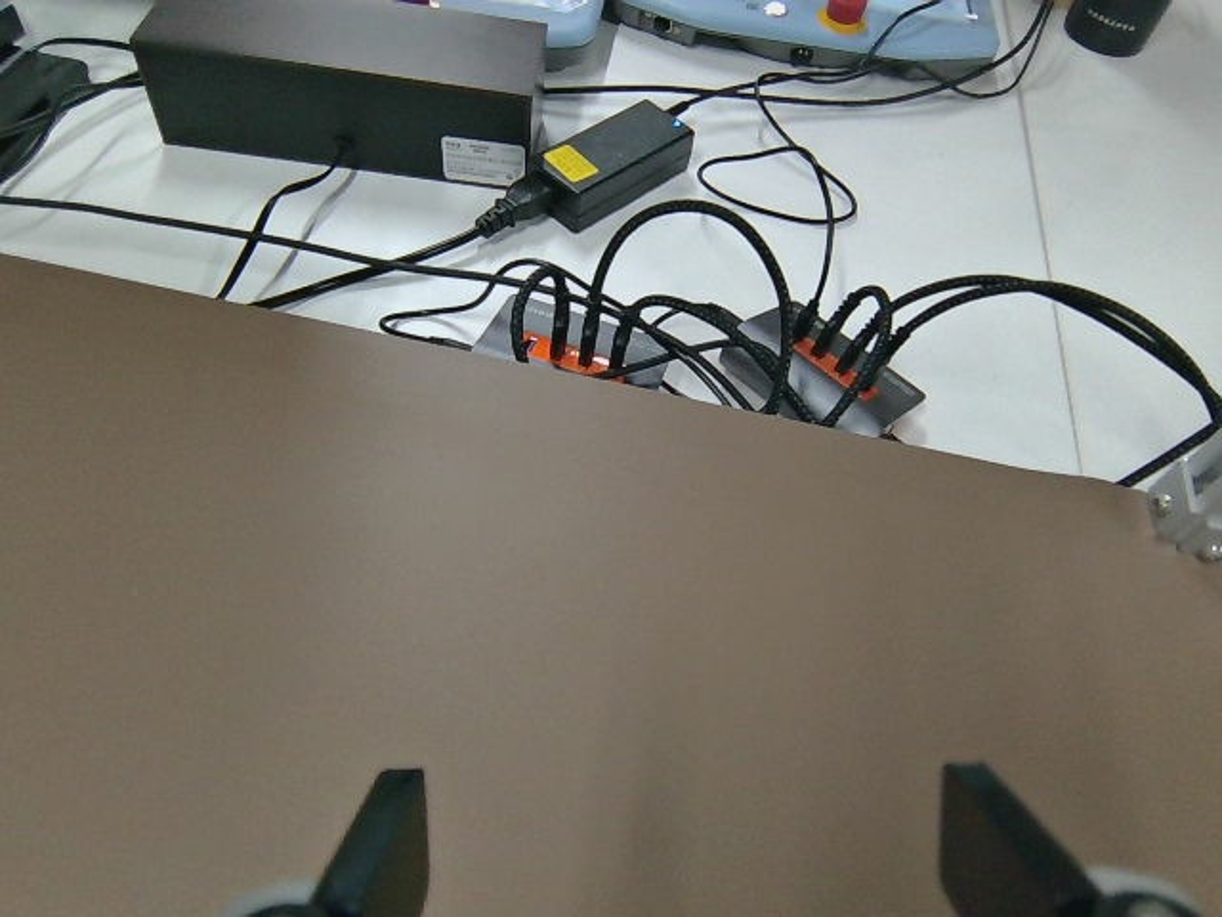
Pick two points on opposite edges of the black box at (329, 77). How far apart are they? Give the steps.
True size ≈ 21.7 cm
Edge pixels: (136, 53), (539, 105)
Size in pixels = √((539 − 136)² + (105 − 53)²) = 406 px
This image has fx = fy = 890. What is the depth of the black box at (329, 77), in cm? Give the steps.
Depth = focal length × true size ÷ size in pixels = 890 × 21.7 ÷ 406 = 47.6 cm
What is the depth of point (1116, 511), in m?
0.371
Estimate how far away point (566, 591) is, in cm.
31.9
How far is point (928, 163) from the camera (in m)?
0.616
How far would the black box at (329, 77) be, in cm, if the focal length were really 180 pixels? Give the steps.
Depth = focal length × true size ÷ size in pixels = 180 × 21.7 ÷ 406 = 9.6 cm
